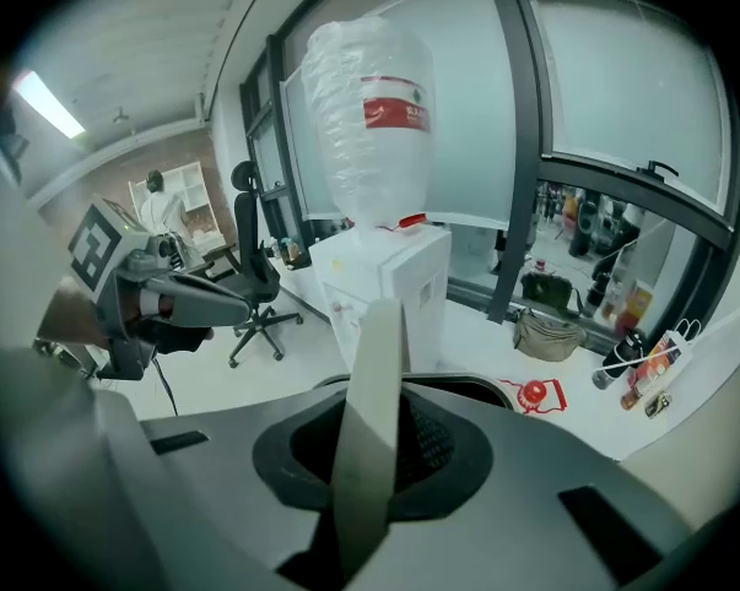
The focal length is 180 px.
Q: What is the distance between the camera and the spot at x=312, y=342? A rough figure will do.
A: Maybe 1.37 metres.
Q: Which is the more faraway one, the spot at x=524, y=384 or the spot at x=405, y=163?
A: The farther one is the spot at x=524, y=384.
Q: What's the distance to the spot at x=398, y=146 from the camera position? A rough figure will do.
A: 0.28 metres or so.
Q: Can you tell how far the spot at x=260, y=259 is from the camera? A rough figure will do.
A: It's 1.11 metres away.
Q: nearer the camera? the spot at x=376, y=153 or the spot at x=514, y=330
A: The spot at x=376, y=153 is closer to the camera.
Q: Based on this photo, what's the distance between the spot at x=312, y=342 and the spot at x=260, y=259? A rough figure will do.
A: The distance is about 0.71 metres.
